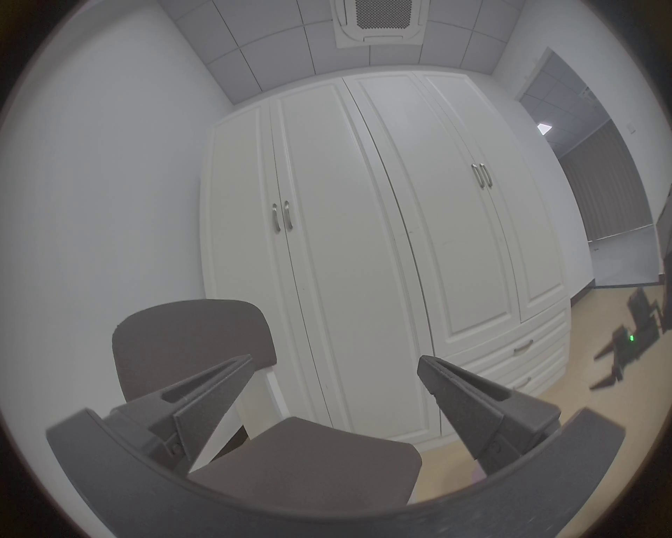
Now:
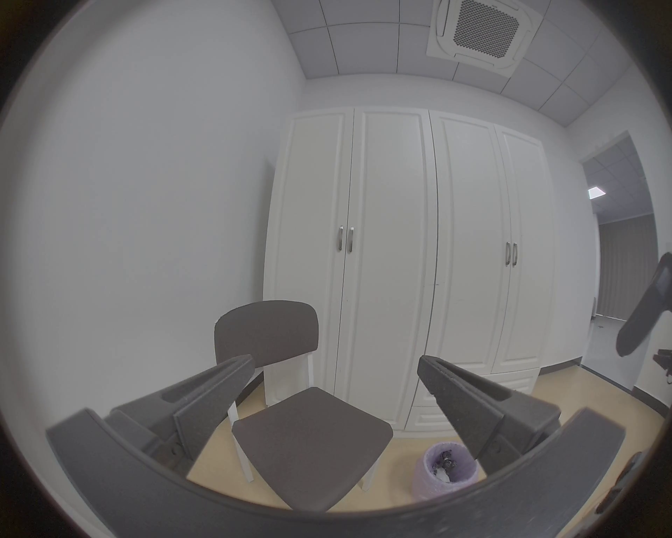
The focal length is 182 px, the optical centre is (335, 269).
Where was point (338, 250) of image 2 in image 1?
[277, 231]
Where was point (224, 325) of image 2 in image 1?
[122, 333]
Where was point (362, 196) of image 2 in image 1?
[290, 167]
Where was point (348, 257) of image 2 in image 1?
[289, 235]
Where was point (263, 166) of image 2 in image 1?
[197, 186]
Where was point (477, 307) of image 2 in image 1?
[471, 244]
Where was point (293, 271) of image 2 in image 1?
[234, 274]
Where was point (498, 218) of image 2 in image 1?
[450, 145]
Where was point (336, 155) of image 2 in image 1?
[257, 141]
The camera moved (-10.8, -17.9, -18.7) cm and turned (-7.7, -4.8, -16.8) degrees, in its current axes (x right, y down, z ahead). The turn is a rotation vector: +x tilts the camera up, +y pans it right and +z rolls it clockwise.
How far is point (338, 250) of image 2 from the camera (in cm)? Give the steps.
Same point in image 1: (277, 231)
Lens distortion: small
Corrected for the turn = (277, 231) rotated by (7.7, 4.8, 16.8) degrees = (308, 192)
Parallax in y = 192 - 250 = -58 px
Pixels from centre = 192 - 269 = -77 px
Depth = (focal length · move down - pixels from centre · move ahead) / parallax = (182 · (-17.9) - (-77) · (-18.7)) / (-58) = (-3257.8 - 1439.9) / (-58) = -4697.7 / (-58) = 81.0 cm
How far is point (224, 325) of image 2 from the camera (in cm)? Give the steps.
Same point in image 1: (122, 333)
Lens distortion: too large to triangulate
Depth ≈ 43.4 cm
